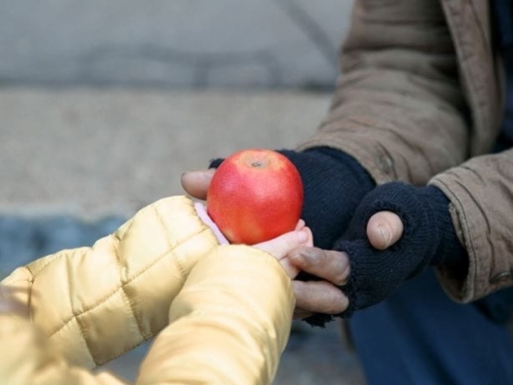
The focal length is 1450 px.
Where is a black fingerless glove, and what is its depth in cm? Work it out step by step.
Pixel: (402, 254)
Edges: (314, 324), (444, 196)
Size in the image = sqrt((444 - 314)^2 + (324 - 196)^2) = 182 px
Real size ≈ 14.8 cm
Depth = focal length * real size / size in the image = 1450 * 14.8 / 182 = 117.9 cm
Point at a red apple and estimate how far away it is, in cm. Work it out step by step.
Pixel: (254, 196)
Edges: (215, 224), (296, 167)
Size in the image = sqrt((296 - 215)^2 + (224 - 167)^2) = 99 px
Real size ≈ 7.7 cm
Depth = focal length * real size / size in the image = 1450 * 7.7 / 99 = 112.8 cm
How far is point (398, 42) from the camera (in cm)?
138.6
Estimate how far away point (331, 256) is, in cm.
114.2
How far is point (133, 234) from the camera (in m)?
1.10
